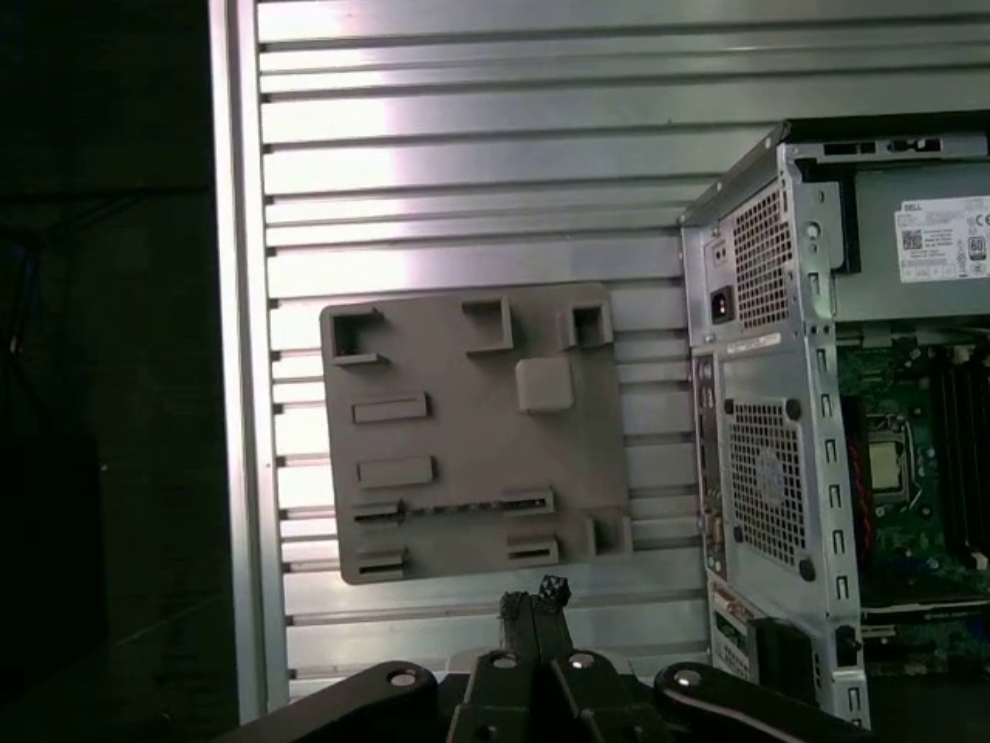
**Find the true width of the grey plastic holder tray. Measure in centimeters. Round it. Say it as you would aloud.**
Twenty-two centimetres

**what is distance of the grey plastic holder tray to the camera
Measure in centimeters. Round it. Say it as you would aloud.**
Forty-six centimetres

